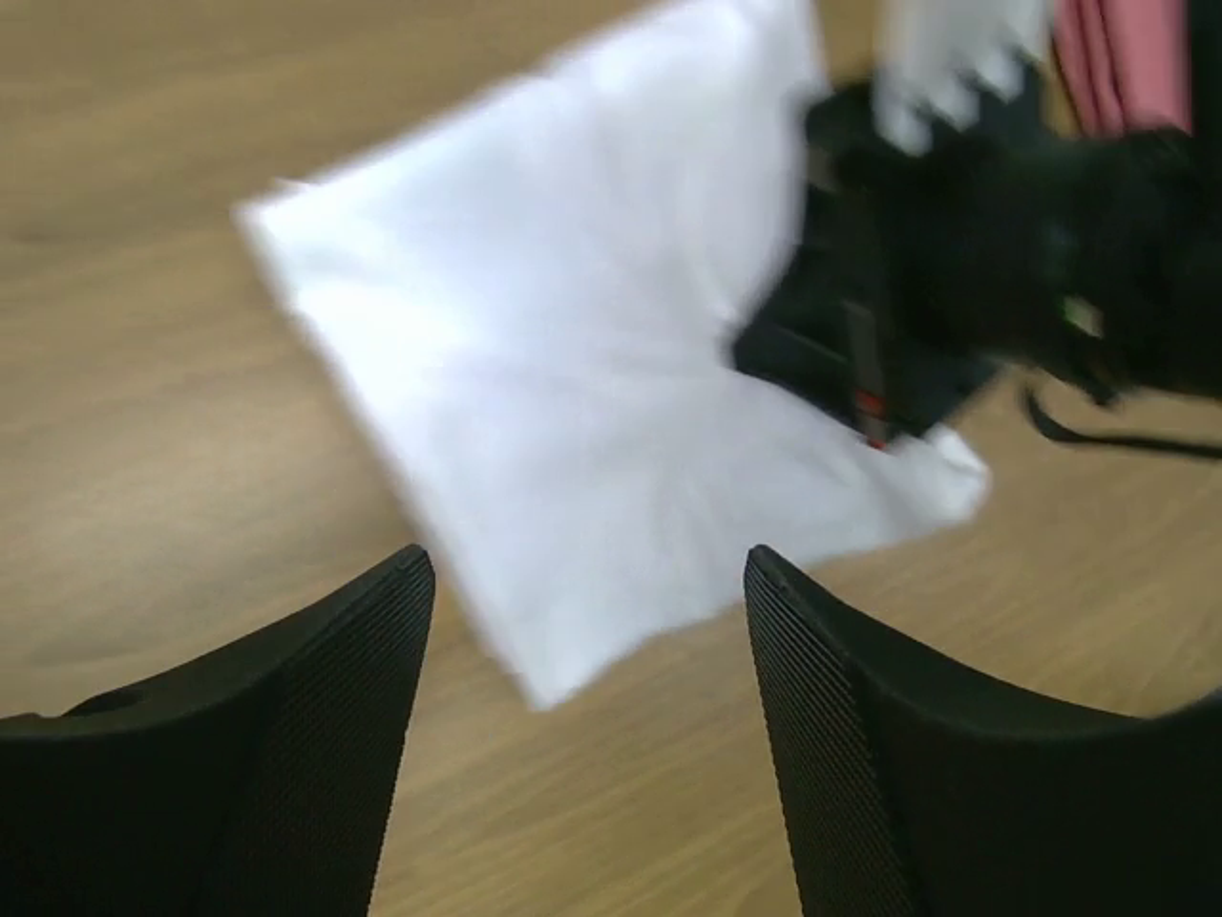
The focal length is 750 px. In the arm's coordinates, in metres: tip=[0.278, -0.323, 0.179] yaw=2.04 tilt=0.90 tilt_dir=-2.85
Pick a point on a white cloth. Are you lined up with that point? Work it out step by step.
White cloth: pixel (520, 285)
Spot straight below the gripper: (513, 515)
Gap right in the picture ~ 0.003 m
Gap up in the picture ~ 0.095 m
Picture right, in the arm's axes = (cos(yaw), sin(yaw)) = (cos(2.04), sin(2.04)) = (-0.452, 0.892)
Picture up, in the arm's axes = (-sin(yaw), cos(yaw)) = (-0.892, -0.452)
Move = gap right * picture right + gap up * picture up = 0.003 * (-0.452, 0.892) + 0.095 * (-0.892, -0.452) = (-0.086, -0.040) m
Goal = tip + move = (0.278, -0.323) + (-0.086, -0.040) = (0.192, -0.363) m
Length of the move = sqrt((-0.086)**2 + (-0.040)**2) = 0.095 m
Lined up (within 0.02 m)? 0.095 >= 0.02, so no
